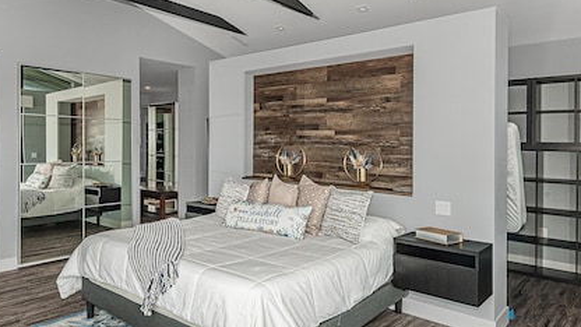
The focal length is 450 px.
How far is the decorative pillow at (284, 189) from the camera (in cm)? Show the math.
Endpoints: (268, 192), (298, 192)
True size ≈ 28.5 cm
Apparent size = 298 − 268 = 30 px
Depth = focal length × true size ÷ apparent size = 450 × 28.5 ÷ 30 = 427.5 cm
